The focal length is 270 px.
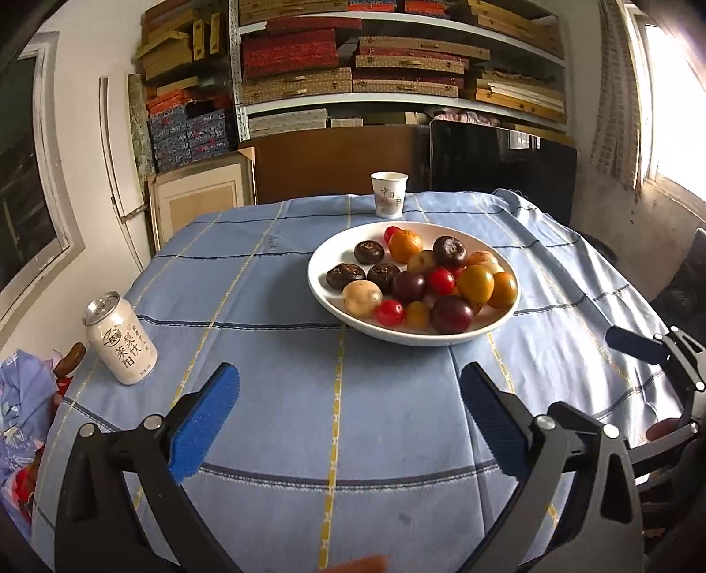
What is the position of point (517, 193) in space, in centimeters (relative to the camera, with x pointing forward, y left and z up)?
(118.6, -90.4, 52.2)

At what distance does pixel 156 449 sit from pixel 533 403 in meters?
0.268

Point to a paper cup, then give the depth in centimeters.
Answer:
(389, 194), 49.6 centimeters

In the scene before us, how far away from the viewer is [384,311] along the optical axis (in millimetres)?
260

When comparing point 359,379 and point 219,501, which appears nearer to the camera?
point 219,501

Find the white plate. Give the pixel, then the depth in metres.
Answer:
(328, 247), 0.366 metres

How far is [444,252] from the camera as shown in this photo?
289 mm

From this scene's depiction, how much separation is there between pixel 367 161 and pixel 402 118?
313 mm

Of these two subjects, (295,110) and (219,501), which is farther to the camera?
(295,110)

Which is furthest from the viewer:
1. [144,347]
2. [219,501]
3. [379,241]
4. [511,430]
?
[379,241]

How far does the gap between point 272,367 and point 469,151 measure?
4.296 ft

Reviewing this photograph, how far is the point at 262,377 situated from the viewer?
23.8 centimetres

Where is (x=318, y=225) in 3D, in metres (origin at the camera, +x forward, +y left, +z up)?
(0.514, 0.059, 0.127)

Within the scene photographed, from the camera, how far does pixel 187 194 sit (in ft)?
3.872

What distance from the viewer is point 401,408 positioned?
207 millimetres

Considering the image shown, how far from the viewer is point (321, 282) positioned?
1.053 feet

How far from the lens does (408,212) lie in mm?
550

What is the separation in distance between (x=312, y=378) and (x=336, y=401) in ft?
0.108

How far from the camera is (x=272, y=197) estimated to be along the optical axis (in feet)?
4.216

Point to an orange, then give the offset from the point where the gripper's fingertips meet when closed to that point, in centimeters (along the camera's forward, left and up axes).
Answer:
(404,245), offset (22.1, -7.4, 9.5)

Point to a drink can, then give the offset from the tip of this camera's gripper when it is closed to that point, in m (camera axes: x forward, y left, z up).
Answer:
(120, 337), offset (0.062, 0.224, -0.011)
